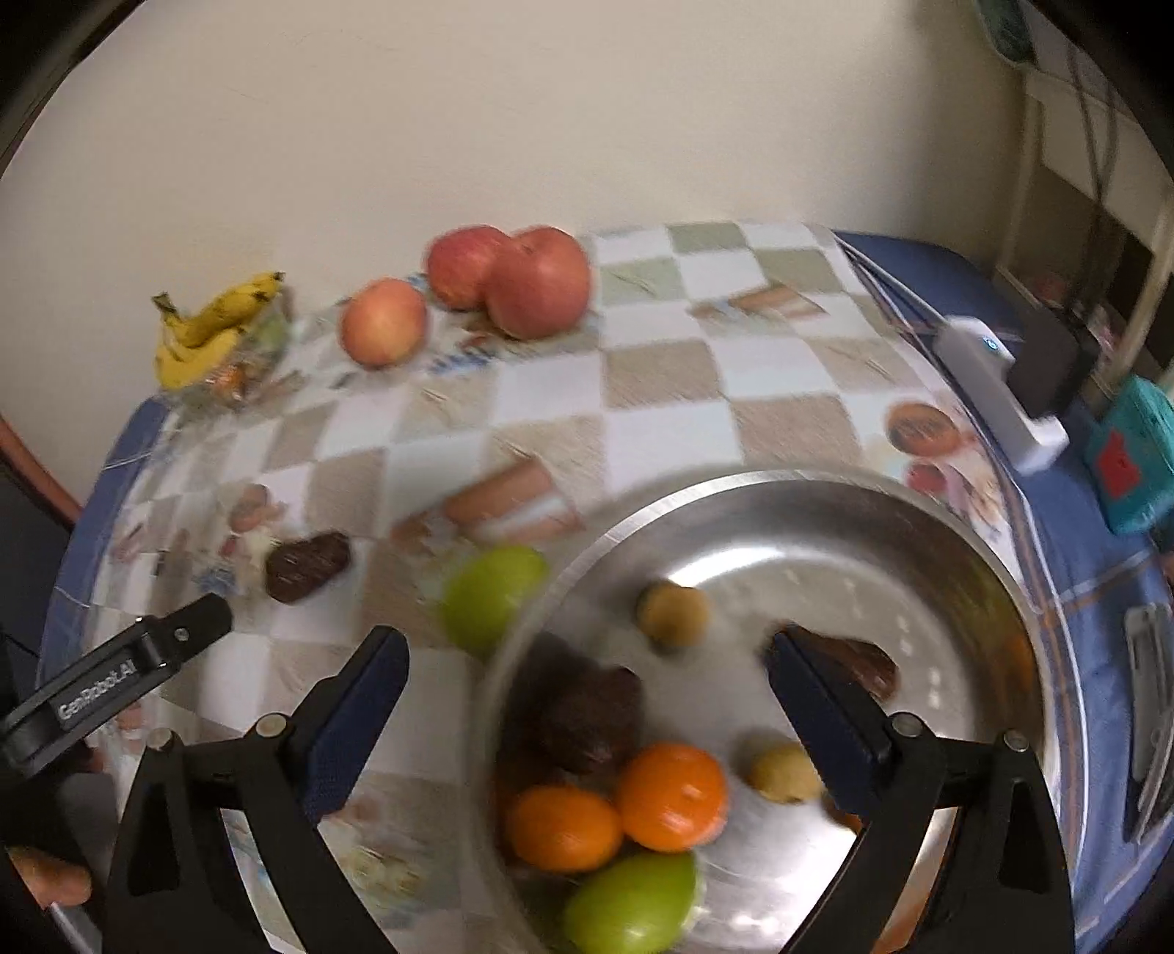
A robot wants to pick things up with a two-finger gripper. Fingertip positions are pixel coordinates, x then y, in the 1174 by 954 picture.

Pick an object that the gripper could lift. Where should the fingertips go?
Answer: [[267, 613], [368, 525]]

